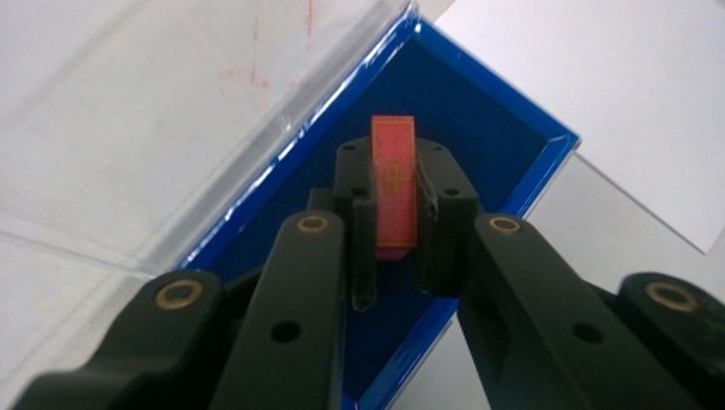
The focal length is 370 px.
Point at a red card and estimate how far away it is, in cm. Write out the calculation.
Pixel: (394, 187)
Edge pixels: (393, 115), (393, 258)
Span in pixels = 258 − 115 = 143 px
Real span ≈ 4.1 cm
Distance from the camera = focal length × real span / span in pixels = 370 × 4.1 / 143 = 10.6 cm
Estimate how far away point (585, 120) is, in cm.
15.6
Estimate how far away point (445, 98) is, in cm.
14.0
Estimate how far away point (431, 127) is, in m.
0.14
